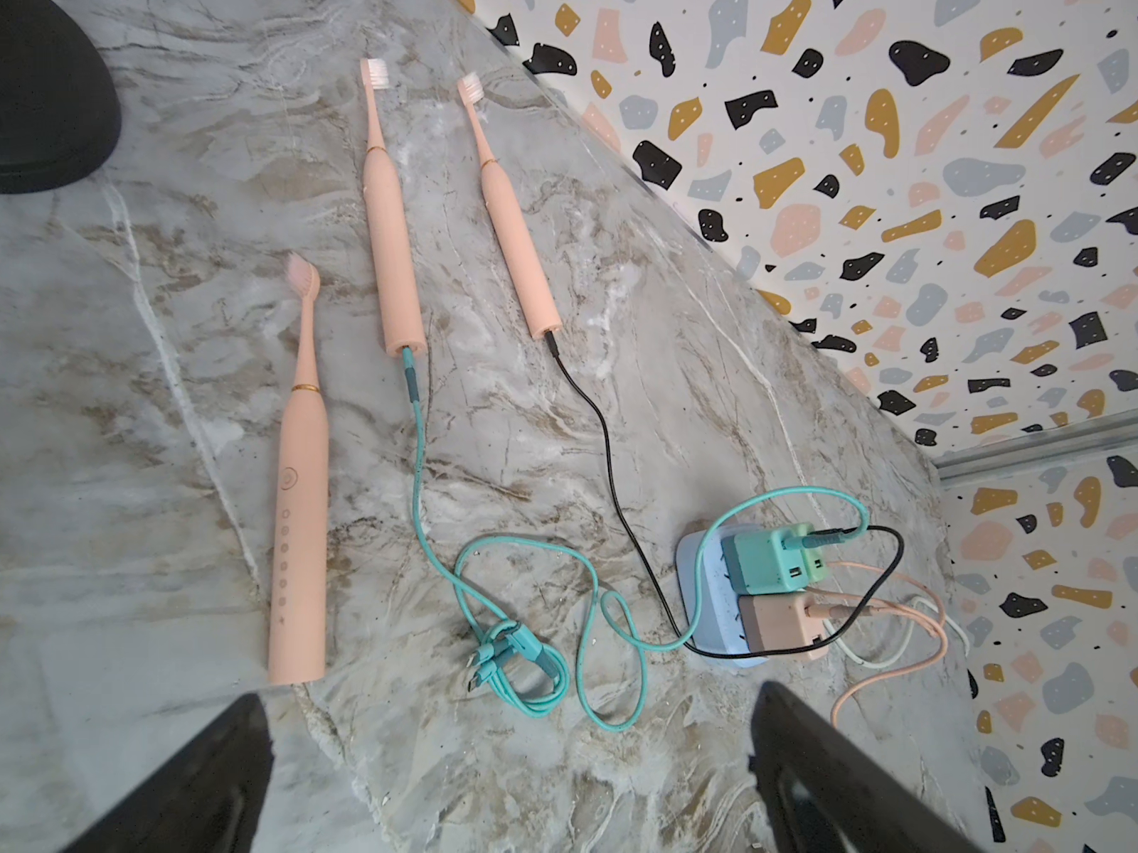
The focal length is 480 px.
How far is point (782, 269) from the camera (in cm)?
59.4
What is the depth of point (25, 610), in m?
0.190
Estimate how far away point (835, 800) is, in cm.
6.9
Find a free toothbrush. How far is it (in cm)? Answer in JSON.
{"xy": [300, 499], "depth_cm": 23.4}
